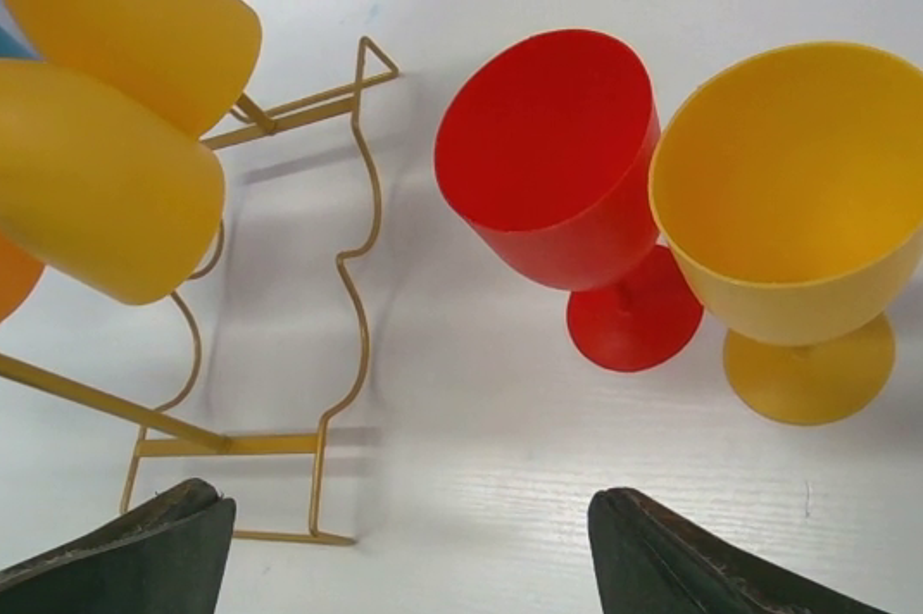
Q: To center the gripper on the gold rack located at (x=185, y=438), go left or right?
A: left
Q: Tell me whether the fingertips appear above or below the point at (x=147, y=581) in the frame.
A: above
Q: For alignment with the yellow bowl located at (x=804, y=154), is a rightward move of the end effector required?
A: yes
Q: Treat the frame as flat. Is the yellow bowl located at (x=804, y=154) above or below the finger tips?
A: above
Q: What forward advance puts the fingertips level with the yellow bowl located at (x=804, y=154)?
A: 6.1 in
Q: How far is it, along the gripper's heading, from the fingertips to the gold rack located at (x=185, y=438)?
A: 7.2 in
